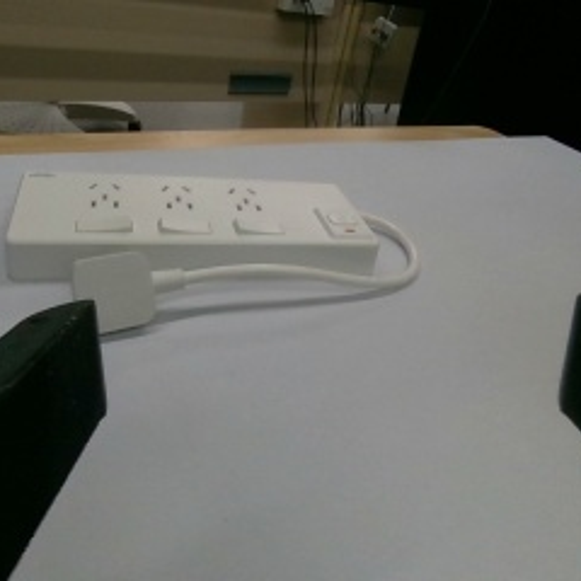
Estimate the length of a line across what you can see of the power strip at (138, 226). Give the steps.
Physical size ≈ 21.0 cm
Edges: (10, 226), (366, 226)
Apparent size = 366 - 10 = 356 px
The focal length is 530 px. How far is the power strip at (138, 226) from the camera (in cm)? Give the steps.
Depth = focal length × physical size / apparent size = 530 × 21.0 / 356 = 31.3 cm
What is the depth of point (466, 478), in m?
0.22
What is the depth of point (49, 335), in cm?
8.2
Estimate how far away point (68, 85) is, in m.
1.38
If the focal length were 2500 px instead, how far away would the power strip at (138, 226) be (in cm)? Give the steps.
Depth = focal length × physical size / apparent size = 2500 × 21.0 / 356 = 147.5 cm
